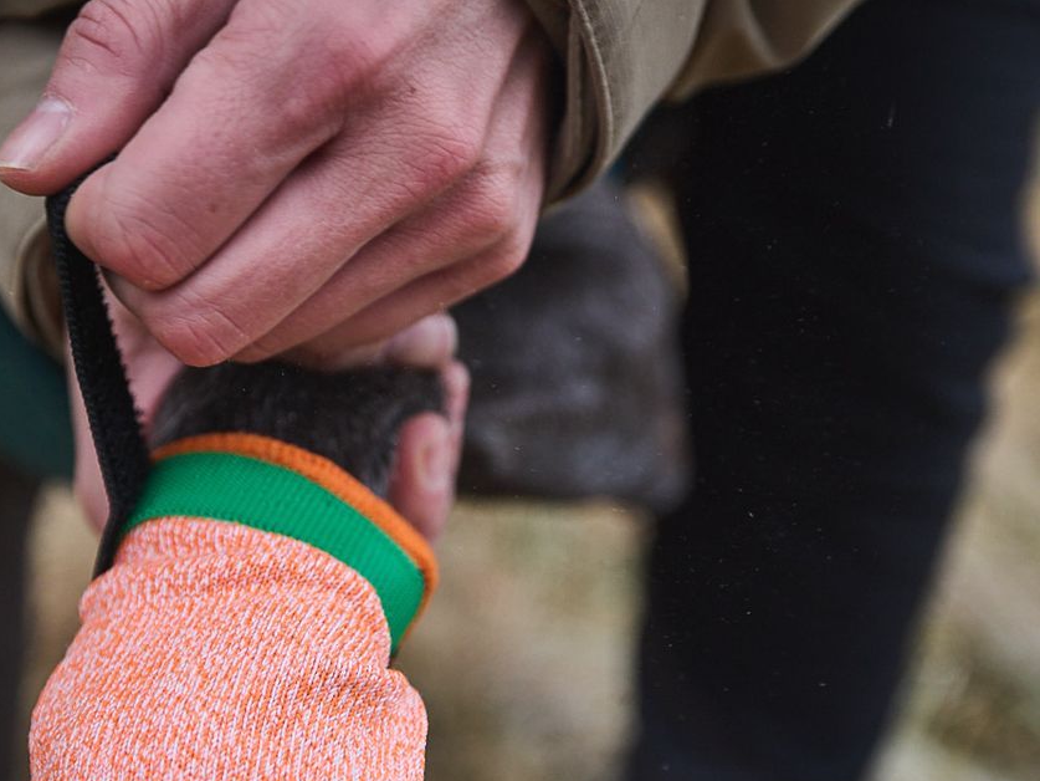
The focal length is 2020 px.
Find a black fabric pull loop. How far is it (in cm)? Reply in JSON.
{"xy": [100, 382], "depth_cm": 42.2}
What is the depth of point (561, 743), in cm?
120.1
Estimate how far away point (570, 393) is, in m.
0.596
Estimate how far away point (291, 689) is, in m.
0.380
